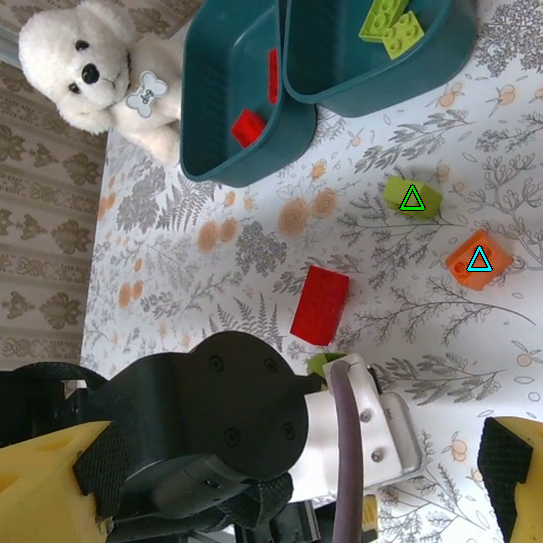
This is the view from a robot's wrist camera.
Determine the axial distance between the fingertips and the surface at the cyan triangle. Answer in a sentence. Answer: Only counting the approach direction, the surface at the cyan triangle is forward of the fingertip plane by 7.4 inches.
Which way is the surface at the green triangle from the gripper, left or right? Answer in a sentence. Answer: Aligning the TCP with the surface at the green triangle requires a shift to the right.
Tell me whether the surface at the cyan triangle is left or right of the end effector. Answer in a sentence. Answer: The lateral correction needed for the surface at the cyan triangle is to the right.
